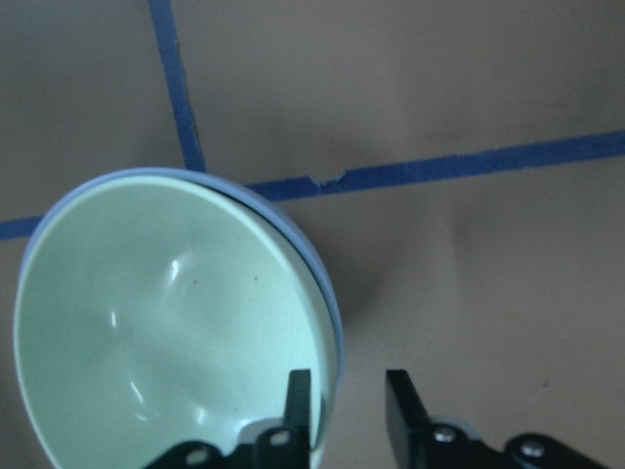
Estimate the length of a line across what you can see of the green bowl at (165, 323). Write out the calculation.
Real span ≈ 12.8 cm
Opposite edges: (14, 318), (340, 318)
Span in pixels = 340 − 14 = 326 px
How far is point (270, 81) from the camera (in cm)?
19.7
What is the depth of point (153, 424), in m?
0.206
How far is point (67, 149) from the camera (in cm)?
22.3
